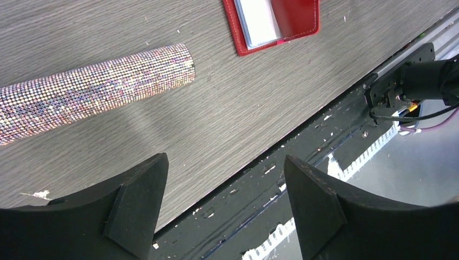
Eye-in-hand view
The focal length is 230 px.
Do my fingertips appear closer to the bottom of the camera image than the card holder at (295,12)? Yes.
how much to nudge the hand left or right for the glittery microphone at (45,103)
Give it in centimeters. That's 12.7 cm left.
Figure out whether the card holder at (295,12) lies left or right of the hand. Right.
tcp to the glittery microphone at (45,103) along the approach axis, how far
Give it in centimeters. 3.8 cm more.
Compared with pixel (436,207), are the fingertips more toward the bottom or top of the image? The fingertips are closer to the top edge than pixel (436,207).
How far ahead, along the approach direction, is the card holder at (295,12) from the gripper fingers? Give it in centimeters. About 21.2 cm, forward only.
